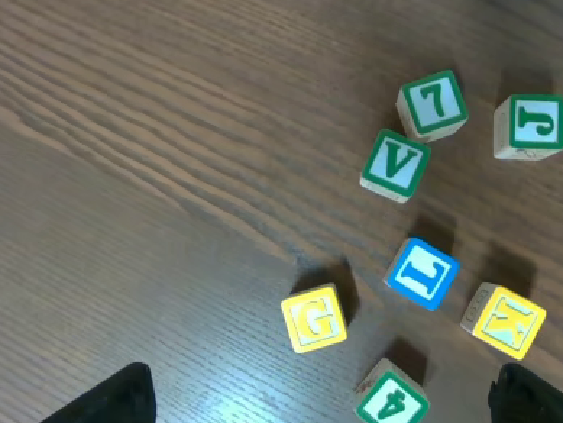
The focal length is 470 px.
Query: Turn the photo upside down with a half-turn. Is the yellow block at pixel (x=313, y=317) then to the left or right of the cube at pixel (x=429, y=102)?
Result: right
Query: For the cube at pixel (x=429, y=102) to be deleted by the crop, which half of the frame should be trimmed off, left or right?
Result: right
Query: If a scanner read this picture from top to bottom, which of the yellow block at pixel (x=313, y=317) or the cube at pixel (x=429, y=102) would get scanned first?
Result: the cube
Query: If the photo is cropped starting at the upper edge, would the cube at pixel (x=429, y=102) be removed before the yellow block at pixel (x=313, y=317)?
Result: yes
